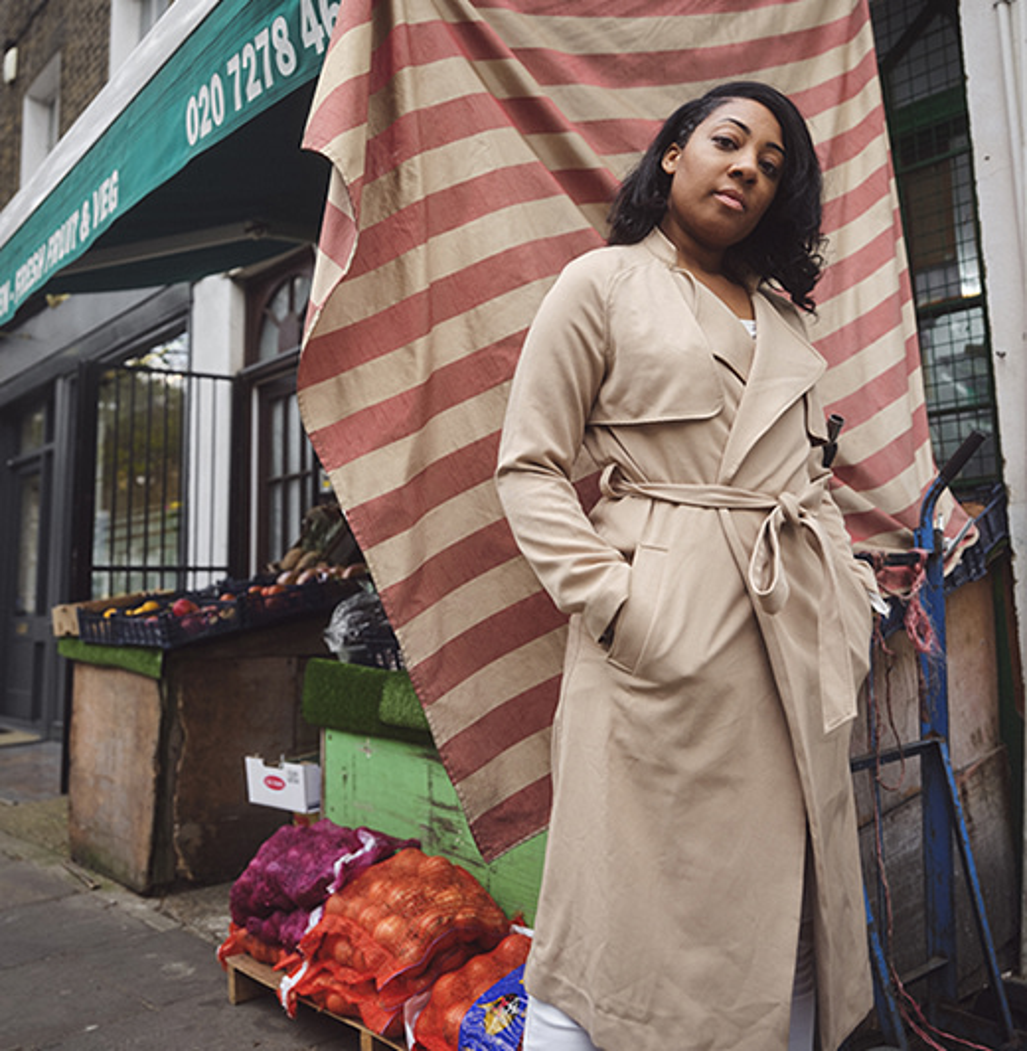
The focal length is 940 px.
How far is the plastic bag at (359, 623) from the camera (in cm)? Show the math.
Edge pixels: (362, 589), (397, 670)
Real span ~ 33.4 cm
Span in pixels = sqrt((397 - 362)**2 + (670 - 589)**2) = 88 px
Distance from the camera = focal length * real span / span in pixels = 940 * 33.4 / 88 = 356.8 cm
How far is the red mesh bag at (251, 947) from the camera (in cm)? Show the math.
Edge pixels: (216, 954), (285, 954)
Real span ~ 22.8 cm
Span in pixels = 285 - 216 = 69 px
Distance from the camera = focal length * real span / span in pixels = 940 * 22.8 / 69 = 310.6 cm
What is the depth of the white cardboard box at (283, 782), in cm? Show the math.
Edge pixels: (246, 785), (322, 785)
Real span ~ 27.4 cm
Span in pixels = 322 - 246 = 76 px
Distance from the camera = focal length * real span / span in pixels = 940 * 27.4 / 76 = 338.9 cm
